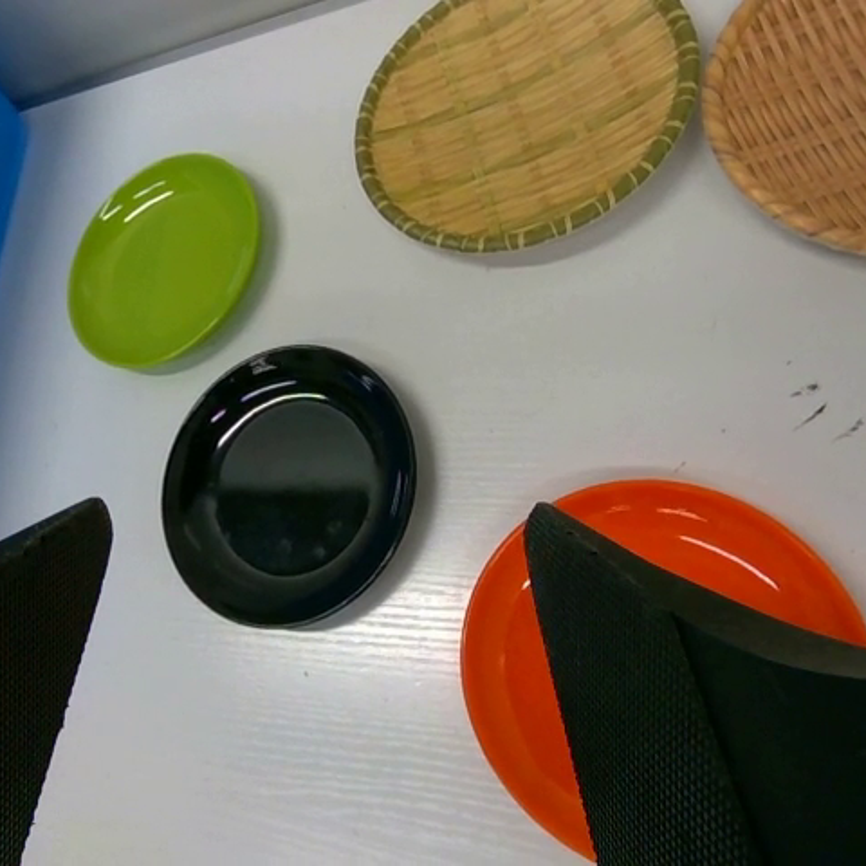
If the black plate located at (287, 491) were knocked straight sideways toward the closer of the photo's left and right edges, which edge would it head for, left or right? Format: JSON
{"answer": "left"}

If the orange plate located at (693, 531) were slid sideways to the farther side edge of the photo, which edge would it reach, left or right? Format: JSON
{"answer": "left"}

